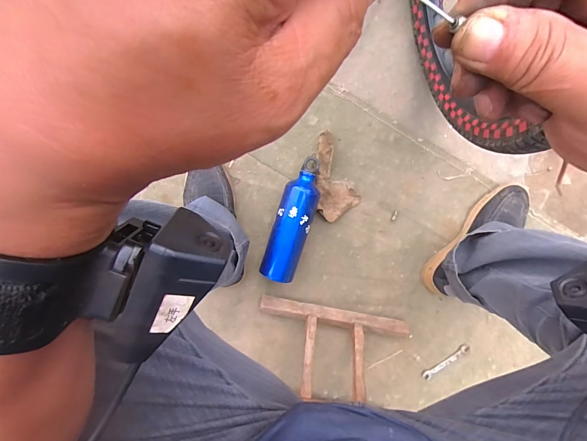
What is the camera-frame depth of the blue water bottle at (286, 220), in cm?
63.3
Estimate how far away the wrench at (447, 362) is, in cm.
71.5
